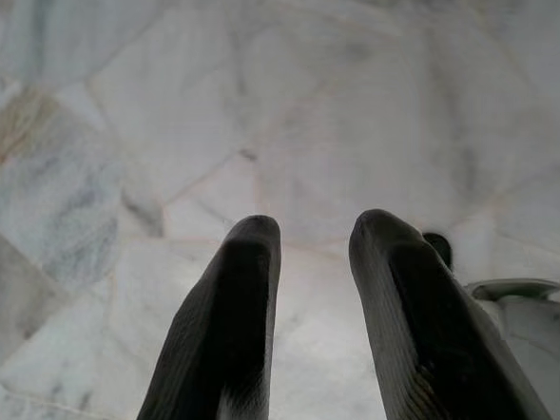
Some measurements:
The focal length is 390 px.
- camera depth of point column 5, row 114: 859 mm.
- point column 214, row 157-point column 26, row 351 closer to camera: Point column 214, row 157.
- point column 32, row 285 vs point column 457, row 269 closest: Point column 457, row 269.
